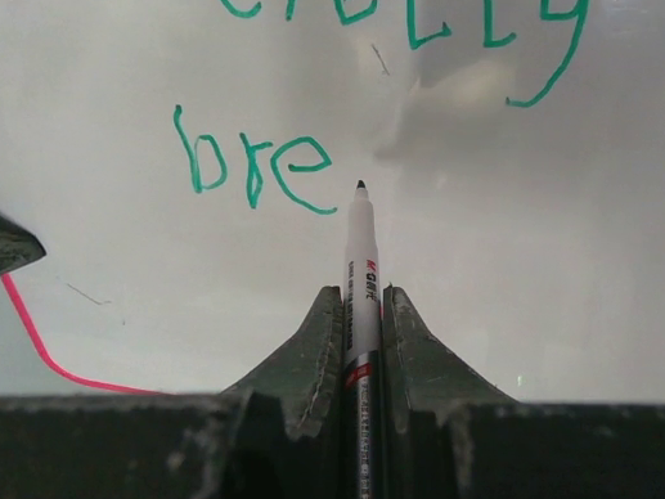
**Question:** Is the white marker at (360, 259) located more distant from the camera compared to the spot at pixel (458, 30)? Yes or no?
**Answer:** no

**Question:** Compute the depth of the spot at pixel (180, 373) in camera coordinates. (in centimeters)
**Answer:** about 32.1 cm

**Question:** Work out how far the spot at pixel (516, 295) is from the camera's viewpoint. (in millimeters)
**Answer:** about 234 mm

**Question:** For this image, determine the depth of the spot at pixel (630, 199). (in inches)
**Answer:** about 7.6 in

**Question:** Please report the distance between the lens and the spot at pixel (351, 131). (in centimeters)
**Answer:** about 19.7 cm

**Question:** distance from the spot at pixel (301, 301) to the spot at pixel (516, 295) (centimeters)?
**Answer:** about 9.7 cm

